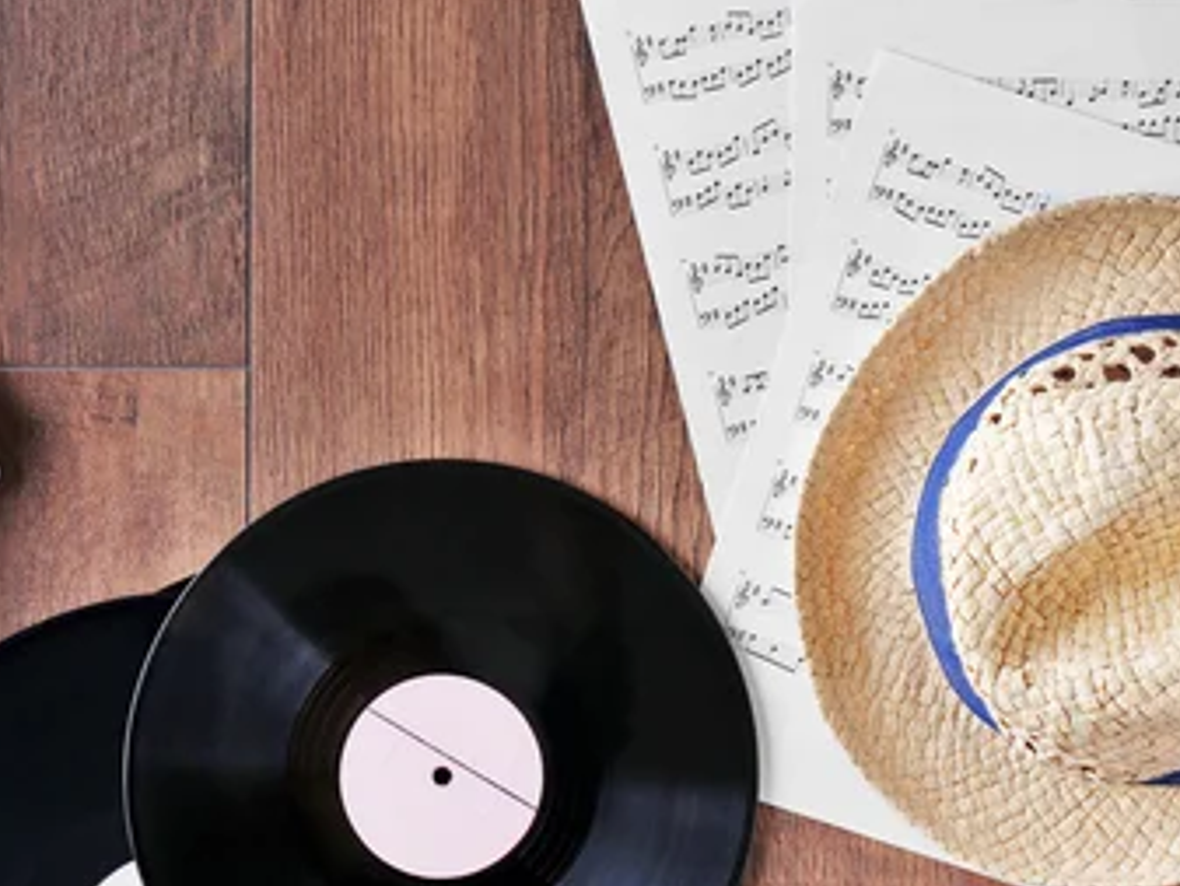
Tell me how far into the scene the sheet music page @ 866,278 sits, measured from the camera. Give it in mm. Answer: Estimated at 1021 mm.
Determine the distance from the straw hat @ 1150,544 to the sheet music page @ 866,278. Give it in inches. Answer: That's roughly 7.7 in.
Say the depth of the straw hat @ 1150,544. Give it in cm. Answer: Roughly 87.0 cm.
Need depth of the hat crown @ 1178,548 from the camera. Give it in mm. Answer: That's 870 mm.
